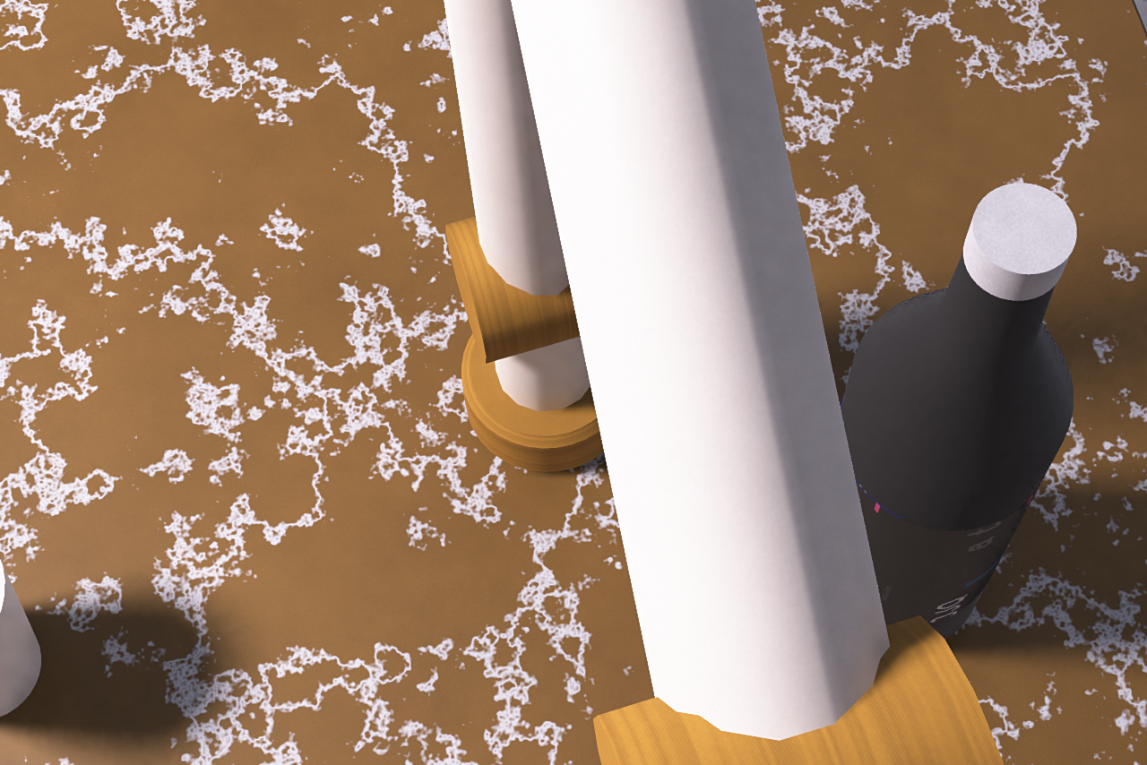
[request] Straight-line distance, the surface at 953,328 to the bottle at 961,410, in cm? Leave out the unit.
[reply] 3.5
[request] Out of the bottle at 961,410 and the surface at 463,335, which one is the farther away?
[reply] surface at 463,335
[request] How far does the camera sit from the surface at 953,328, in cm? Leave out the unit.
[reply] 63.3
